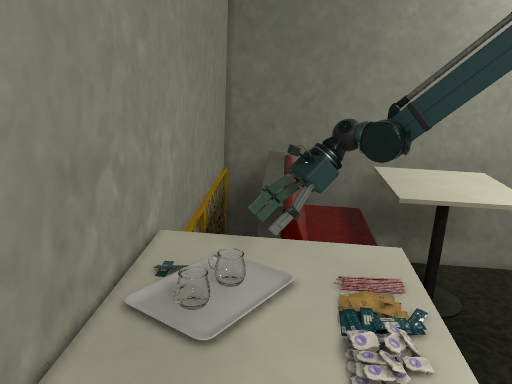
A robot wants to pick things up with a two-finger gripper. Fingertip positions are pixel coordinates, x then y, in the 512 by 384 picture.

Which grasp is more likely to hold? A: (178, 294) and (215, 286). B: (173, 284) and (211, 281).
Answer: B

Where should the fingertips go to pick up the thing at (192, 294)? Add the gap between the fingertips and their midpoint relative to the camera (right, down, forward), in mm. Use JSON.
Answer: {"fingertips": [[173, 285], [212, 284]], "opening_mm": 90, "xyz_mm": [-146, 217, 1042]}

